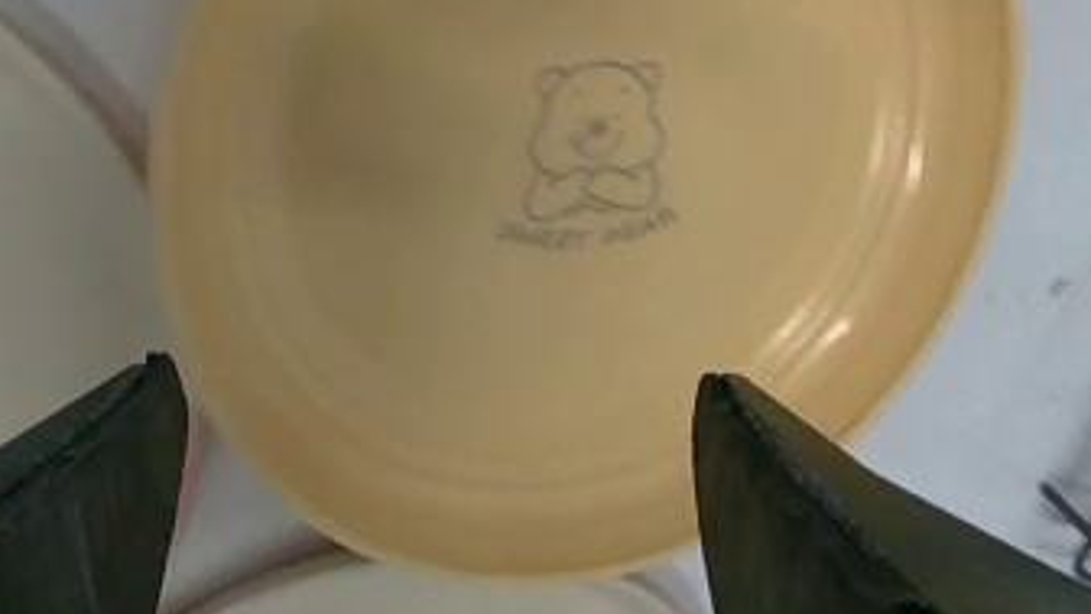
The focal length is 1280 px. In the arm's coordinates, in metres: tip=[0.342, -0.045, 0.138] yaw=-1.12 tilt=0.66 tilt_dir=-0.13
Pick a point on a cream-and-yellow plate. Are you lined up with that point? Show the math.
Cream-and-yellow plate: pixel (595, 86)
Going straight down, the gripper lands at: (229, 146)
Error right in the image ≈ 0.083 m
Error up in the image ≈ 0.004 m
Image right, in the arm's axes = (cos(yaw), sin(yaw)) = (cos(-1.12), sin(-1.12)) = (0.436, -0.900)
Image up, in the arm's axes = (-sin(yaw), cos(yaw)) = (0.900, 0.436)
Move = error right * image right + error up * image up = 0.083 * (0.436, -0.900) + 0.004 * (0.900, 0.436) = (0.040, -0.073) m
Target = tip + move = (0.342, -0.045) + (0.040, -0.073) = (0.382, -0.118) m
Distance to move = sqrt(0.040^2 + (-0.073)^2) = 0.083 m
Lined up (within 0.02 m)? 0.083 >= 0.02, so no
